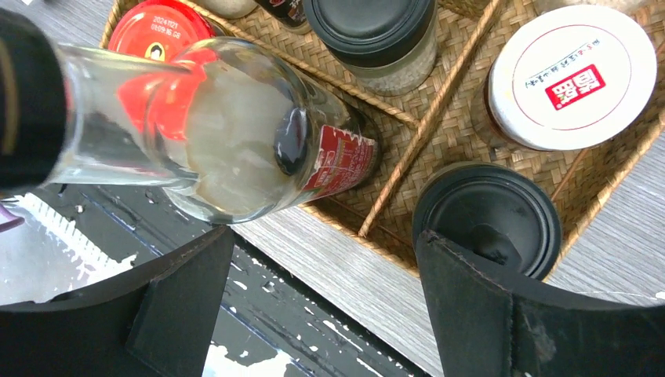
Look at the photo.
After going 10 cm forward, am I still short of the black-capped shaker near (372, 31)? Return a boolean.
False
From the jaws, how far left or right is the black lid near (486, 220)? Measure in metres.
It comes to 0.070 m right.
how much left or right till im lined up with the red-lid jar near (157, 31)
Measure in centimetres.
Should be 7.7 cm left.
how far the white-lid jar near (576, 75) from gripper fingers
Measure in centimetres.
I'd put it at 12.9 cm.
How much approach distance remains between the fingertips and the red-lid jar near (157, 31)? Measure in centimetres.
7.6 cm ahead.
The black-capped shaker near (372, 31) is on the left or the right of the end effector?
That's right.
